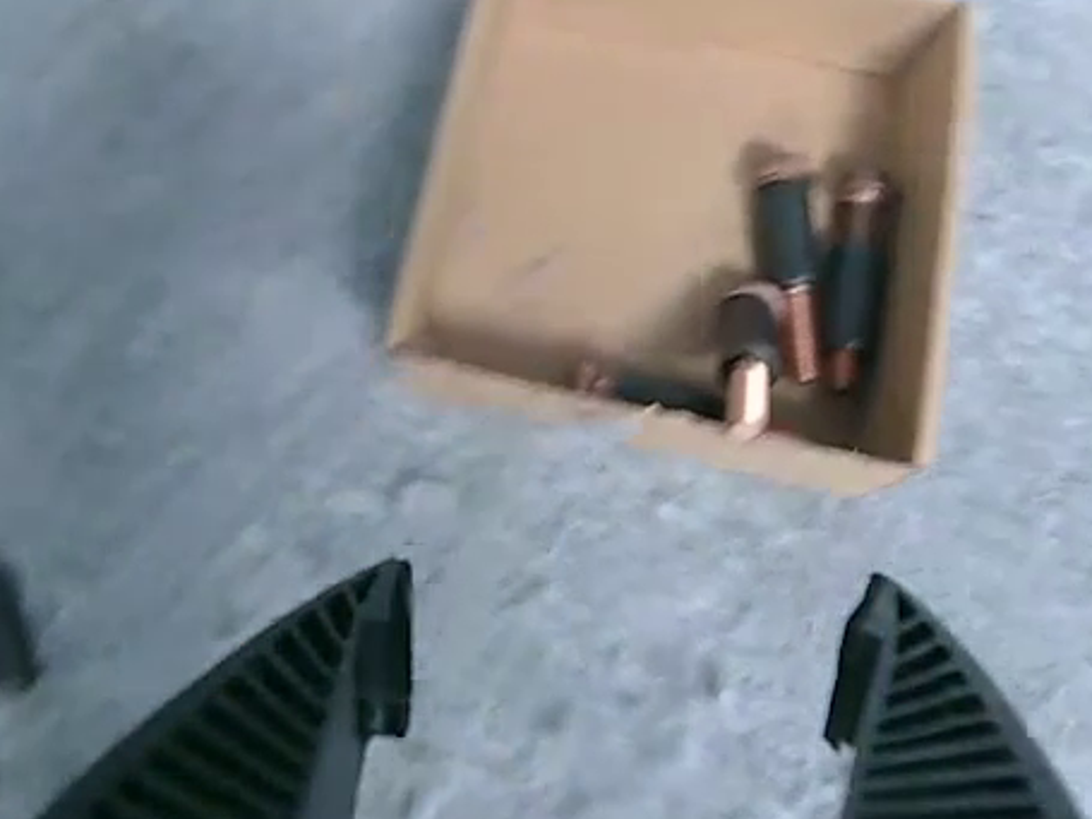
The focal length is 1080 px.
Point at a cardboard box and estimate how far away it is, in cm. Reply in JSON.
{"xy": [615, 128], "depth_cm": 36.7}
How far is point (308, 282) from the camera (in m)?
0.35
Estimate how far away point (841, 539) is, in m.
0.34
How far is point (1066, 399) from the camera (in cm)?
35.1
